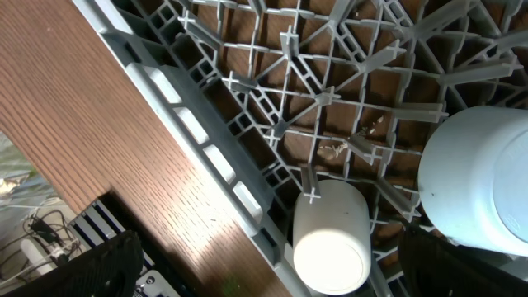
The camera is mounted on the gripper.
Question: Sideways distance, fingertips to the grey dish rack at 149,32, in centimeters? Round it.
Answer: I'd say 12cm left.

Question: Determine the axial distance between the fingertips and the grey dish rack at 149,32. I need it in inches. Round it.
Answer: Approx. 9in.

